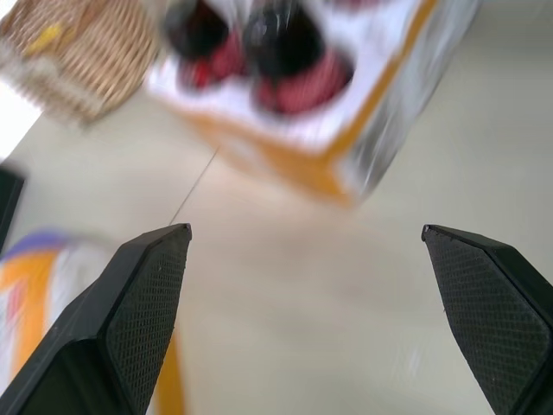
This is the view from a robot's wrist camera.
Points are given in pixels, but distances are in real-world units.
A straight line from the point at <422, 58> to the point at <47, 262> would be 298mm long.
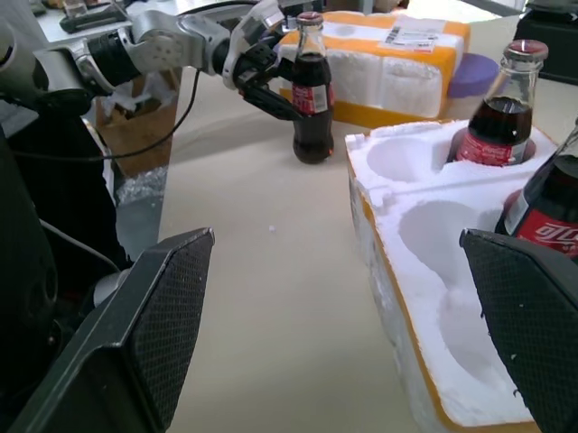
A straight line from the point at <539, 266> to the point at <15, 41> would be 495mm long.
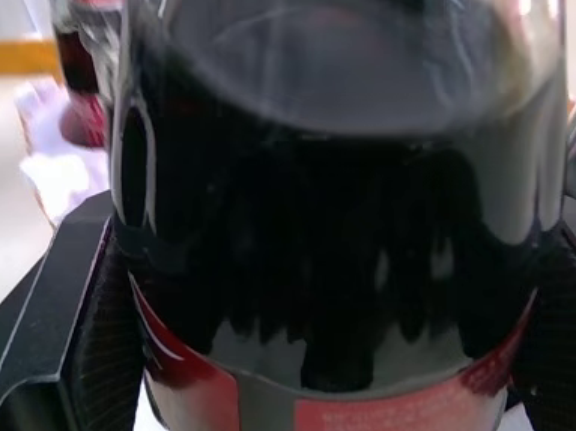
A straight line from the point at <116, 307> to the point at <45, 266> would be 9mm long.
